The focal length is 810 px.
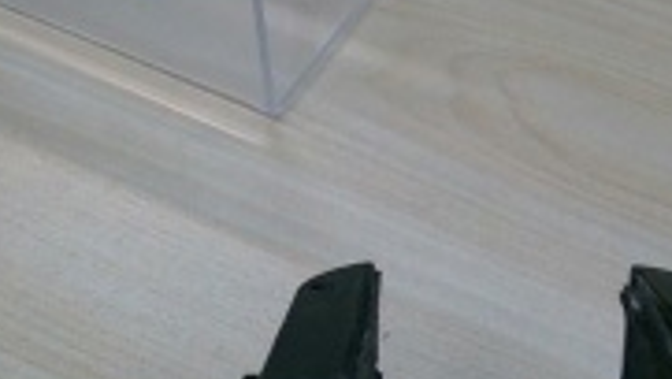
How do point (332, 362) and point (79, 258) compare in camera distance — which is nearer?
point (332, 362)

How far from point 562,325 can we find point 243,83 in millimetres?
91

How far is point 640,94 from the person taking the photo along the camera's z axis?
0.203 meters

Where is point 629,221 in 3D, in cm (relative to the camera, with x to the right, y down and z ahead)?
(6.7, 0.7, 17.9)

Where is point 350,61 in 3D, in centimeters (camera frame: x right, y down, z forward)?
(0.4, -3.2, 21.0)

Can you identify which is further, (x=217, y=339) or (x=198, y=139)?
(x=198, y=139)

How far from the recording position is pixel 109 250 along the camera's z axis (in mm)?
175

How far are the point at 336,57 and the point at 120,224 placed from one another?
0.226 ft

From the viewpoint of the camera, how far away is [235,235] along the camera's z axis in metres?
0.177

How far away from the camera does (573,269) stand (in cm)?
17.1

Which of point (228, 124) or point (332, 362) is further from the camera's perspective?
point (228, 124)

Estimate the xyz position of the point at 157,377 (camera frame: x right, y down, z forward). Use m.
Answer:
(-0.034, 0.036, 0.157)

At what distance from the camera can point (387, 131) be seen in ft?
0.640

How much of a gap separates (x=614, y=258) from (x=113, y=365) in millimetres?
107

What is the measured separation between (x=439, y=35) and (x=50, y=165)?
0.101m

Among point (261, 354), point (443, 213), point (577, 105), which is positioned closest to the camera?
point (261, 354)

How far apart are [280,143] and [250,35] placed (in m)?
0.027

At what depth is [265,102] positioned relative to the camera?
0.193 m

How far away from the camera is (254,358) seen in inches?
6.27

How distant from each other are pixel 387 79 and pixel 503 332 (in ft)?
0.244

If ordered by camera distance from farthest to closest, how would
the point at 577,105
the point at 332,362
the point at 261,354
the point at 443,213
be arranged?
the point at 577,105 > the point at 443,213 > the point at 261,354 > the point at 332,362

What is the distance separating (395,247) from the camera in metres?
0.175

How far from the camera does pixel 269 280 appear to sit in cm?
17.0
